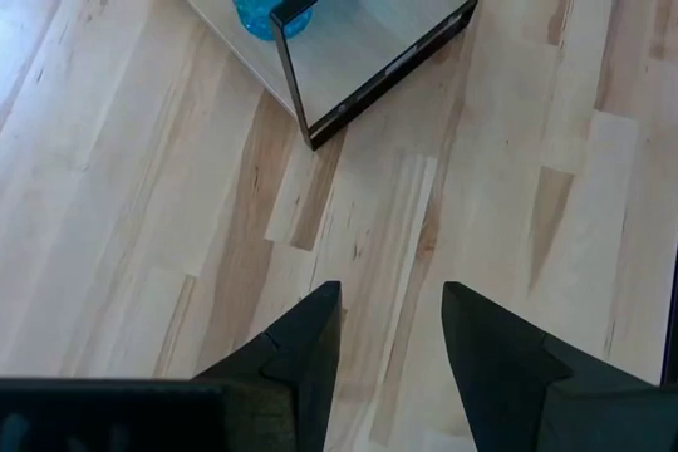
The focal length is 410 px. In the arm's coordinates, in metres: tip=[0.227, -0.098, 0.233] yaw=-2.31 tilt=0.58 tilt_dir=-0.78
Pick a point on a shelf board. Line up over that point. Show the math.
Shelf board: at (362, 32)
Where the gripper would land: (367, 316)
Error right in the picture ≈ -0.004 m
Error up in the picture ≈ 0.237 m
Picture right, in the arm's axes = (cos(yaw), sin(yaw)) = (cos(-2.31), sin(-2.31)) = (-0.674, -0.739)
Picture up, in the arm's axes = (-sin(yaw), cos(yaw)) = (0.739, -0.674)
Move = error right × picture right + error up × picture up = -0.004 × (-0.674, -0.739) + 0.237 × (0.739, -0.674) = (0.178, -0.157) m
Target = tip + move = (0.227, -0.098) + (0.178, -0.157) = (0.405, -0.255) m
Distance to move = √(0.178² + (-0.157)²) = 0.237 m
Lined up before the move (within 0.02 m)? 0.237 ≥ 0.02, so no
